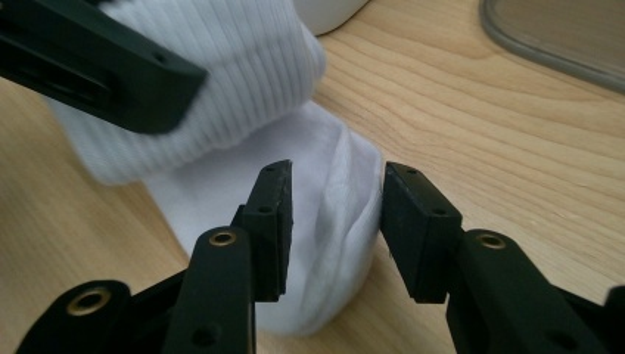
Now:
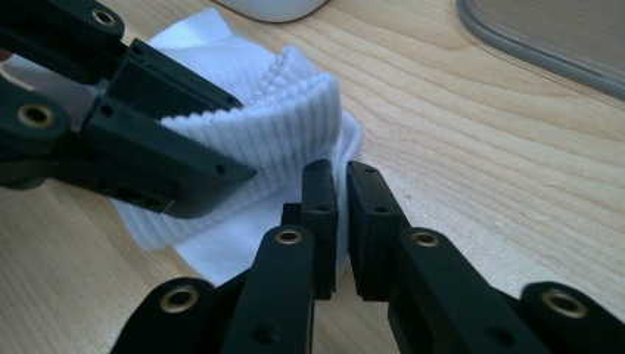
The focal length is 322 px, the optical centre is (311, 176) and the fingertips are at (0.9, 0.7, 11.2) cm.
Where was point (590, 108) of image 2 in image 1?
[615, 111]
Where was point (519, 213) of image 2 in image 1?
[552, 212]
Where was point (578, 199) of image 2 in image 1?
[609, 199]
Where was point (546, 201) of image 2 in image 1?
[577, 201]
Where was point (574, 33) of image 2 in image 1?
[596, 40]
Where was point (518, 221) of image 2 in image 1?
[551, 221]
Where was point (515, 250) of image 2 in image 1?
[550, 247]
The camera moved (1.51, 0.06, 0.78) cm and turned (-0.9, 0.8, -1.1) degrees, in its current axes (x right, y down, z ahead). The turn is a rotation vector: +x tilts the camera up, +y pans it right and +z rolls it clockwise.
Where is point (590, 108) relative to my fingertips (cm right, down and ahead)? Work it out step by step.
Match in image 1: (615, 111)
Lens distortion: small
With the camera's turn undone = (615, 111) rotated by (0.9, -0.8, 1.1) degrees = (609, 112)
Parallax in x = 609 − 590 = 19 px
Pixels from centre = 609 − 311 = 298 px
Depth = (focal length × move right − pixels from centre × move ahead) ÷ parallax = (322 × 1.51 − 298 × 0.78) ÷ 19 = (486.22 − 232.44) ÷ 19 = 253.78 ÷ 19 = 13.4 cm
Right of the camera = (x − centre x) × depth ÷ focal length = (590 − 311) × 13.4 ÷ 322 = 11.6 cm
Down from the camera = (y − centre y) × depth ÷ focal length = (108 − 176) × 13.4 ÷ 322 = -2.8 cm
From the fingertips = (right, down, depth) − fingertips = (11.6, -2.8, 13.4) − (0.9, 0.7, 11.2) = (10.7, -3.5, 2.2) cm
Between the fingers? no
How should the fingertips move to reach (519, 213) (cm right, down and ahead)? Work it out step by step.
Match in image 1: (552, 212)
Lens distortion: small
With the camera's turn undone = (552, 212) rotated by (0.9, -0.8, 1.1) degrees = (544, 211)
Parallax in x = 544 − 519 = 25 px
Pixels from centre = 544 − 311 = 233 px
Depth = (focal length × move right − pixels from centre × move ahead) ÷ parallax = (322 × 1.51 − 233 × 0.78) ÷ 25 = (486.22 − 181.74) ÷ 25 = 304.48 ÷ 25 = 12.2 cm
Right of the camera = (x − centre x) × depth ÷ focal length = (519 − 311) × 12.2 ÷ 322 = 7.9 cm
Down from the camera = (y − centre y) × depth ÷ focal length = (213 − 176) × 12.2 ÷ 322 = 1.4 cm
From the fingertips = (right, down, depth) − fingertips = (7.9, 1.4, 12.2) − (0.9, 0.7, 11.2) = (7.0, 0.7, 1.0) cm
Between the fingers? no
